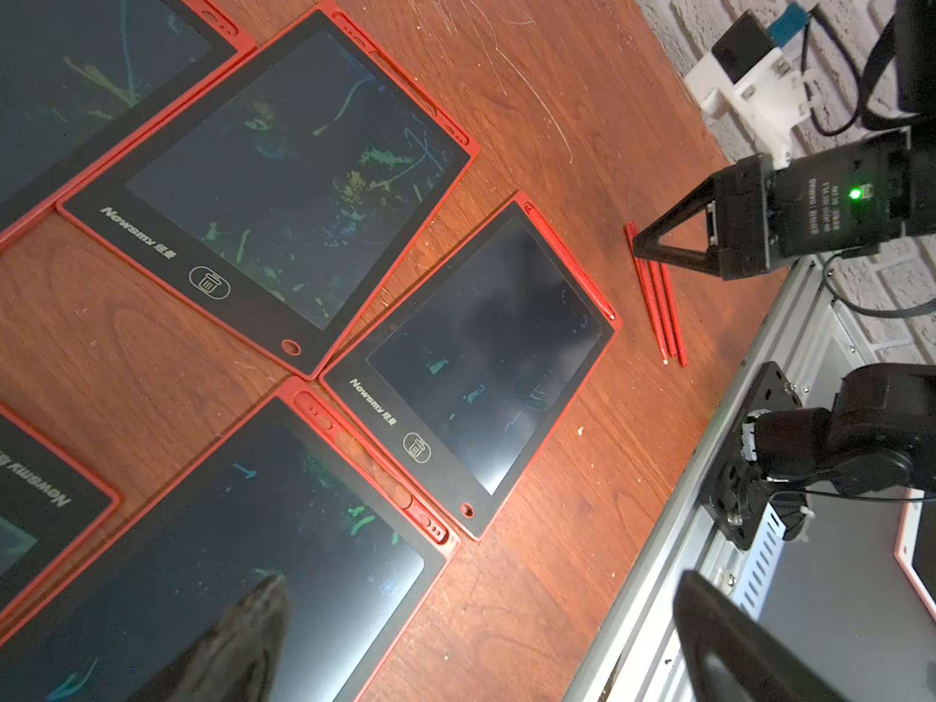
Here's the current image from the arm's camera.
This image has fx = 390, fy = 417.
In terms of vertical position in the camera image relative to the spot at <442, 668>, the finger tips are further up.
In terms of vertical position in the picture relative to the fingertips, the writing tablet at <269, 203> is further up.
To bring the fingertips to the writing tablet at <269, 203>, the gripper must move 0.131 m left, 0.060 m up and 0.191 m forward.
